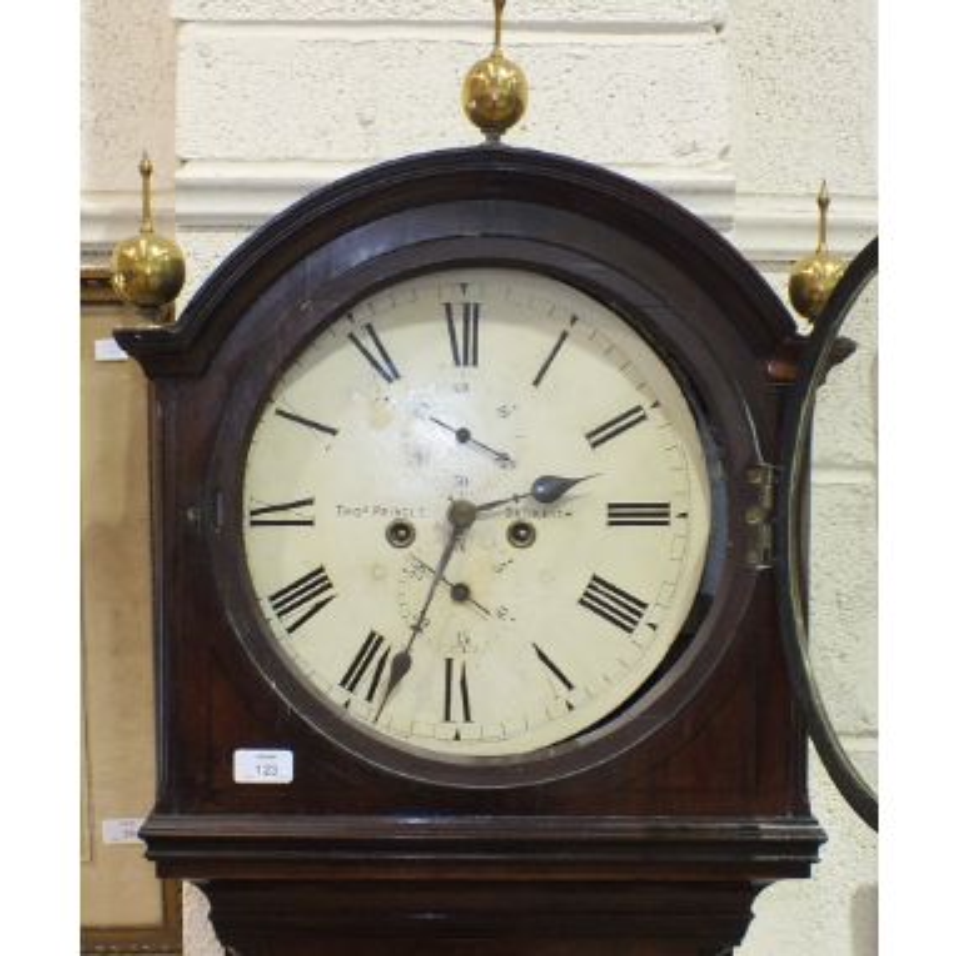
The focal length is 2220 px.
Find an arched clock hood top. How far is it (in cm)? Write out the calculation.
Location: (461, 186)
Endpoints: (116, 336), (722, 236)
Apparent span = √((722 - 116)² + (336 - 236)²) = 614 px
Actual span ≈ 41.7 cm
Distance from the camera = focal length × actual span / apparent span = 2220 × 41.7 / 614 = 150.8 cm
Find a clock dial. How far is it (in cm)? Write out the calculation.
Location: (474, 514)
Endpoints: (449, 754), (499, 274)
Apparent span = √((499 - 449)² + (754 - 274)²) = 483 px
Actual span ≈ 33.1 cm
Distance from the camera = focal length × actual span / apparent span = 2220 × 33.1 / 483 = 152.1 cm
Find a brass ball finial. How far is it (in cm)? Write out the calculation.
Location: (148, 264)
Endpoints: (143, 153), (151, 319)
Apparent span = √((151 - 143)² + (319 - 153)²) = 166 px
Actual span ≈ 11.5 cm
Distance from the camera = focal length × actual span / apparent span = 2220 × 11.5 / 166 = 153.8 cm
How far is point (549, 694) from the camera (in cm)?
151.3
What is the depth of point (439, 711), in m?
1.511
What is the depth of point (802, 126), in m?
1.894
